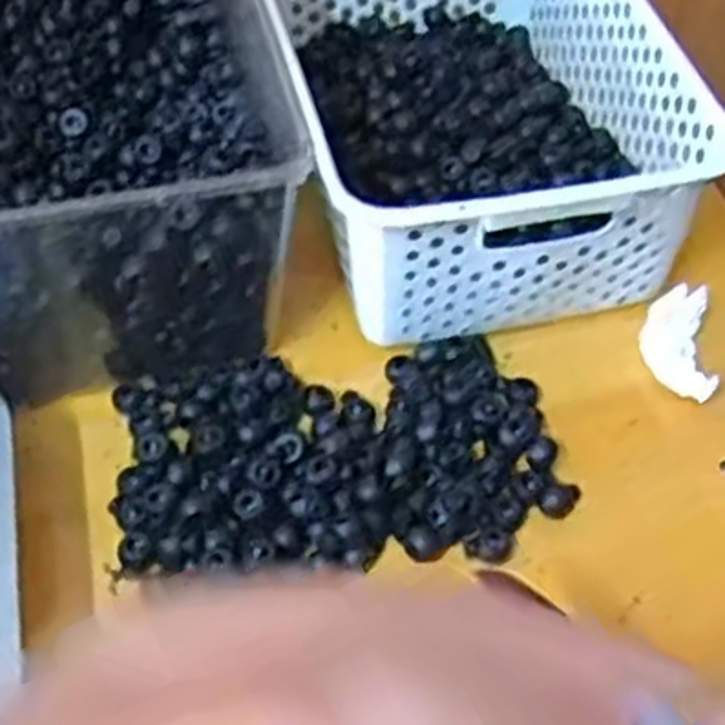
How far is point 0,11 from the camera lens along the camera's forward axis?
67.9cm

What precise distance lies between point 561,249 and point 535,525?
0.139m

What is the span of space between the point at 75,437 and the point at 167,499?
0.268ft

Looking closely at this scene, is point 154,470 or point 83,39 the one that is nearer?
point 154,470

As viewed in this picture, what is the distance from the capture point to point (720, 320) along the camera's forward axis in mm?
614

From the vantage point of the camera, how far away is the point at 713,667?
510mm

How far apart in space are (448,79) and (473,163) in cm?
7.8

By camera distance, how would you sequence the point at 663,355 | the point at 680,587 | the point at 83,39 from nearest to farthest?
the point at 680,587 → the point at 663,355 → the point at 83,39

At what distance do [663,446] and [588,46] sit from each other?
264 millimetres

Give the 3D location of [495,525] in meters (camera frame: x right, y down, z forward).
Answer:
(0.063, 0.076, 0.534)

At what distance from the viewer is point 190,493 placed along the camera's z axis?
532mm

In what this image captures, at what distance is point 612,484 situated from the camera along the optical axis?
1.824 ft

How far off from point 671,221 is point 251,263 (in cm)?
21.4

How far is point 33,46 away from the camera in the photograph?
673 mm

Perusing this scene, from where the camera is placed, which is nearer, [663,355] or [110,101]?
[663,355]

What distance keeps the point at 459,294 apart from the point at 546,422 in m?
0.080

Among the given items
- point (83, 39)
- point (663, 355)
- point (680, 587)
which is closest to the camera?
point (680, 587)

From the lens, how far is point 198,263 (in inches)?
20.95

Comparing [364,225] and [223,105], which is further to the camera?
[223,105]

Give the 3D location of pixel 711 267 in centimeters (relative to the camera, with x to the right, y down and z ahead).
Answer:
(19.8, -5.4, 63.8)

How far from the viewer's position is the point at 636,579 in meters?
0.532

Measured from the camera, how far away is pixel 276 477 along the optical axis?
54.0 cm

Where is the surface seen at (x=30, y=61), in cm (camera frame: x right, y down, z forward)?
(-19.0, -17.3, 67.0)
